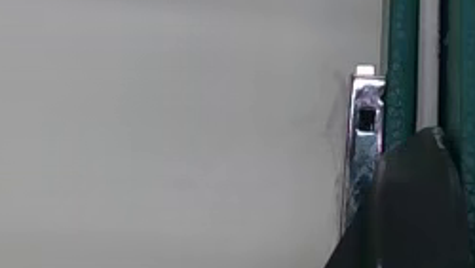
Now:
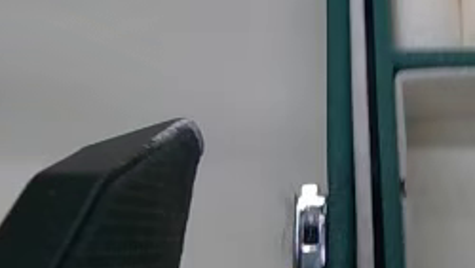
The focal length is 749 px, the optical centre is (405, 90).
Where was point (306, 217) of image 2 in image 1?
[363, 99]
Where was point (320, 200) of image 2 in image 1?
[378, 80]
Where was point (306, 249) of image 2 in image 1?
[362, 134]
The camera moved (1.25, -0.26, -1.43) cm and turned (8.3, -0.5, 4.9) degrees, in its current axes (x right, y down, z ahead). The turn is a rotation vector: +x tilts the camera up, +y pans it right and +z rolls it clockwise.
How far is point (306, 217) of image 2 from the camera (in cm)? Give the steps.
In image 1: (363, 99)
Lens distortion: small
With the camera's turn undone = (363, 99) rotated by (-8.3, 0.5, -4.9) degrees = (375, 212)
Parallax in x = 375 - 306 = 69 px
Pixels from centre = 375 - 405 = -30 px
Depth = (focal length · move right - pixels from centre · move ahead) / parallax = (749 · 1.25 - (-30) · (-1.43)) / 69 = (936.25 - 42.9) / 69 = 893.35 / 69 = 12.9 cm
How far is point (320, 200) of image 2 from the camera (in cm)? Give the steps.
In image 1: (378, 80)
Lens distortion: small
With the camera's turn undone = (378, 80) rotated by (-8.3, 0.5, -4.9) degrees = (388, 191)
Parallax in x = 388 - 320 = 68 px
Pixels from centre = 388 - 405 = -17 px
Depth = (focal length · move right - pixels from centre · move ahead) / parallax = (749 · 1.25 - (-17) · (-1.43)) / 68 = (936.25 - 24.31) / 68 = 911.94 / 68 = 13.4 cm
